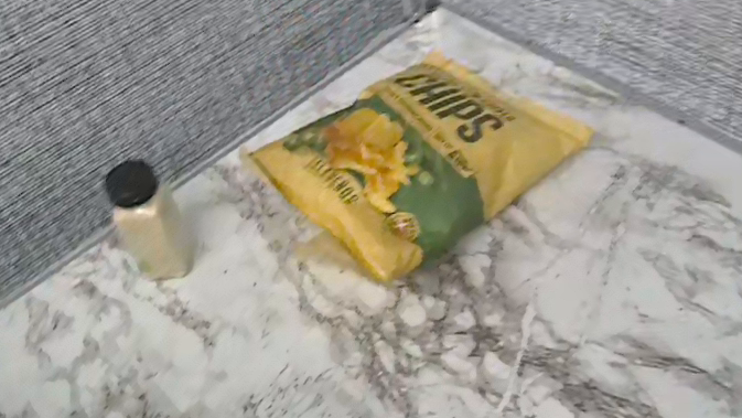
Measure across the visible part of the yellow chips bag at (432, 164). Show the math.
Actual span ≈ 16.6 cm
Edges: (383, 80), (471, 230)
Span in pixels = √((471 − 383)² + (230 − 80)²) = 174 px
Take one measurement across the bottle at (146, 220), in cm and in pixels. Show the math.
Actual span ≈ 10.8 cm
Edges: (119, 165), (175, 277)
Span in pixels = √((175 − 119)² + (277 − 165)²) = 125 px
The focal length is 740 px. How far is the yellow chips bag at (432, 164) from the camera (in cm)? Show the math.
Distance from the camera = focal length × actual span / span in pixels = 740 × 16.6 / 174 = 70.6 cm
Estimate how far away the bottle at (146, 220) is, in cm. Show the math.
Distance from the camera = focal length × actual span / span in pixels = 740 × 10.8 / 125 = 63.9 cm
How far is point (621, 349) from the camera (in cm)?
59.4
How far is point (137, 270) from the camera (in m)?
0.70
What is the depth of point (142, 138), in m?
0.80
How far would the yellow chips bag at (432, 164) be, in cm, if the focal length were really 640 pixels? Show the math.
Distance from the camera = focal length × actual span / span in pixels = 640 × 16.6 / 174 = 61.1 cm
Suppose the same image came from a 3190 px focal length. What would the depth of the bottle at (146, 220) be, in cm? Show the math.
Distance from the camera = focal length × actual span / span in pixels = 3190 × 10.8 / 125 = 275.6 cm
